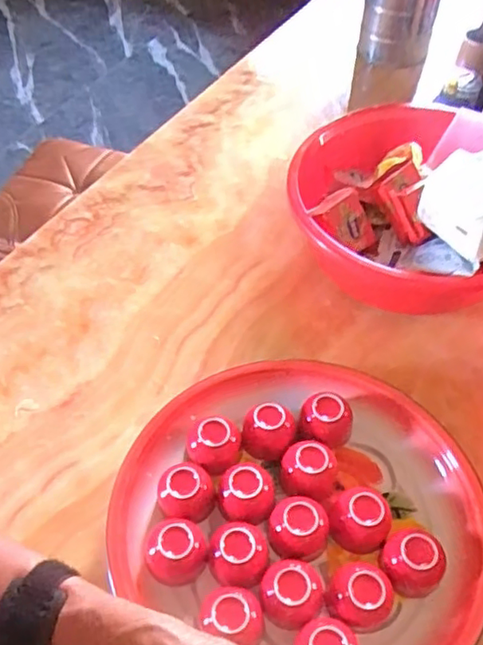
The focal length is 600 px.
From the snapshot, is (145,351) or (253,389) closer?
(253,389)

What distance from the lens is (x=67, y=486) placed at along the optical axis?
1.929 feet

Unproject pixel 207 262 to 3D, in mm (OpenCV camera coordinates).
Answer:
(-44, -74, 775)

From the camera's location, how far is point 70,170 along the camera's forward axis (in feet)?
4.277

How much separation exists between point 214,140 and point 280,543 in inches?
24.41

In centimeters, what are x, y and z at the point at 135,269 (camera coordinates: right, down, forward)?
(-13.5, -6.5, 77.3)

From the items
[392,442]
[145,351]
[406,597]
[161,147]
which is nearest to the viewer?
[406,597]

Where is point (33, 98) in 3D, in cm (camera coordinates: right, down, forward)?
(-71.3, -75.7, 211.8)

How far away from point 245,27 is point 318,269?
1.824 metres

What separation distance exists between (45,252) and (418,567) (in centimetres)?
58.6

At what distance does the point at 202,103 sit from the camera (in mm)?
976

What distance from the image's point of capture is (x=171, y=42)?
7.213ft

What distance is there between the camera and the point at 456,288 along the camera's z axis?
63.2cm

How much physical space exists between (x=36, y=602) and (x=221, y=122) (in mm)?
801

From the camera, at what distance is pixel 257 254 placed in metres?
0.774

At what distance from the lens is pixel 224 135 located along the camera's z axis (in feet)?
3.133

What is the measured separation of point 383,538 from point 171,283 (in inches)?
15.59

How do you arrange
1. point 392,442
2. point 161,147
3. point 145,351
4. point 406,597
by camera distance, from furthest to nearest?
1. point 161,147
2. point 145,351
3. point 392,442
4. point 406,597

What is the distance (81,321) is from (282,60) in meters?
0.725

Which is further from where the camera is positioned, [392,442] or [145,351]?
[145,351]

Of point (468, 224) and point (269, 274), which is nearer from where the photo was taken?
point (468, 224)

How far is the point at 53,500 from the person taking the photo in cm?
57.9

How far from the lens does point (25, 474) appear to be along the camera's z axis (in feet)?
1.961
